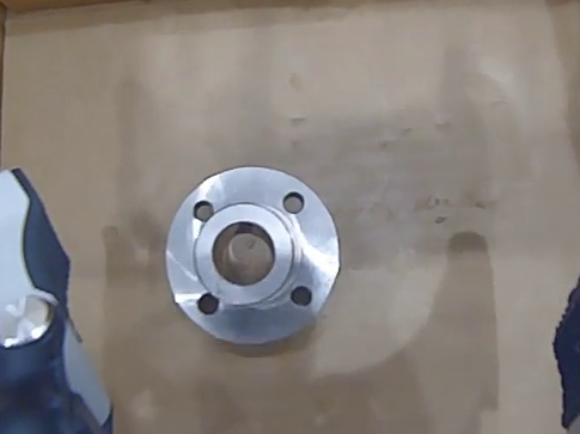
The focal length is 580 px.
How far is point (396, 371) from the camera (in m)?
0.182
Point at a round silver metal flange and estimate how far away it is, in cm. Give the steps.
Location: (249, 243)
Endpoints: (252, 166), (252, 343)
Apparent size = 343 - 166 = 177 px
Actual size: about 5.6 cm
Depth = focal length * actual size / apparent size = 580 * 5.6 / 177 = 18.4 cm
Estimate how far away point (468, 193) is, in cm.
19.0
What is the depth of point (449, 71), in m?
0.197
